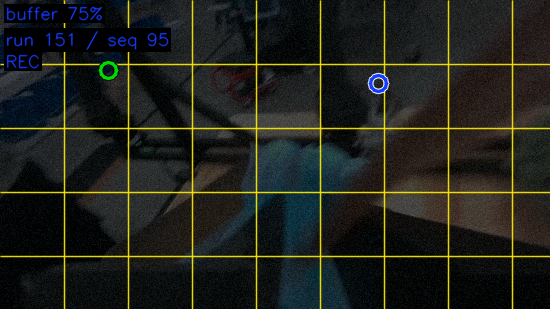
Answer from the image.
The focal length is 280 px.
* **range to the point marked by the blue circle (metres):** 2.03
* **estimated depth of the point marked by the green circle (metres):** 3.27
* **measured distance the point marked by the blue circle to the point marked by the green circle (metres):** 3.05
